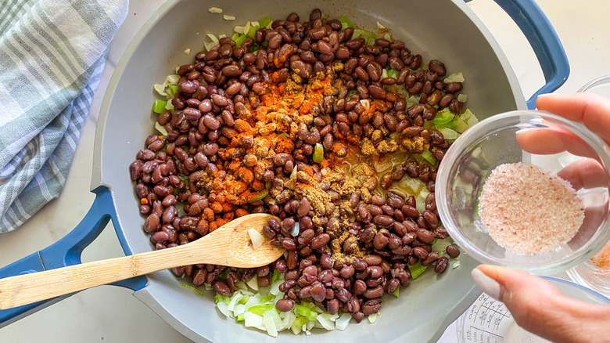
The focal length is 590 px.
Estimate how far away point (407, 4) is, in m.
0.345
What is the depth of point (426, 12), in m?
0.340
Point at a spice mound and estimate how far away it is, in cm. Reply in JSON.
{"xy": [529, 209], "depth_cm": 26.1}
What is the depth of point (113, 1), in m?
0.337
